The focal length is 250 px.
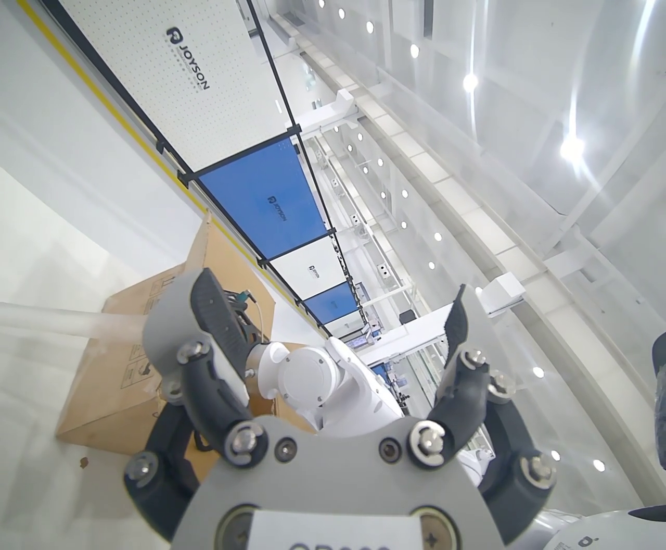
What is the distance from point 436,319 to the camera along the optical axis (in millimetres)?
7994

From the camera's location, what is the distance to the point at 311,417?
0.330m

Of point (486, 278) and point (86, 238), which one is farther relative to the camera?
point (486, 278)

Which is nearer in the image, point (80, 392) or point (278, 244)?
point (80, 392)

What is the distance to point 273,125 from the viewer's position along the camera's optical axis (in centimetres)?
214.7

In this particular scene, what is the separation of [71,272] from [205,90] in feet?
6.704

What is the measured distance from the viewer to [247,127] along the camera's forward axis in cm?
208.0

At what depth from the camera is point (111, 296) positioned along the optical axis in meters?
0.430

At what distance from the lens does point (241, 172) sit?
235.8 cm

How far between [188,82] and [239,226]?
141.3cm

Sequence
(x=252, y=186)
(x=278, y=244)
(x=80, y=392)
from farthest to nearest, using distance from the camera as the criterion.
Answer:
(x=278, y=244) > (x=252, y=186) > (x=80, y=392)

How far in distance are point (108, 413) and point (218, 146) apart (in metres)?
2.378

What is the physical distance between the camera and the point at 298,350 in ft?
1.053

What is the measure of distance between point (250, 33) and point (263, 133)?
0.688 m

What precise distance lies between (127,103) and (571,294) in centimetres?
1008.3

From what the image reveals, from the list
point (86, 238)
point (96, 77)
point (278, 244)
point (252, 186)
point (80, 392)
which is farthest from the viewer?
point (278, 244)

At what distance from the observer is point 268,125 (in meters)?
2.123

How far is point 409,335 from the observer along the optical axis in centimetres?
795.3

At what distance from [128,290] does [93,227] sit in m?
1.064

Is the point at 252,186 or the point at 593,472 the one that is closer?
the point at 252,186

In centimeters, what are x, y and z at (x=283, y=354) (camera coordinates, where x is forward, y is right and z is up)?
(35.6, -8.0, -11.5)

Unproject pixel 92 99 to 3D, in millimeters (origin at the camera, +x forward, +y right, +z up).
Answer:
(1389, -1525, 1080)

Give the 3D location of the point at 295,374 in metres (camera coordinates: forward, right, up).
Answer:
(0.310, -0.054, -0.125)
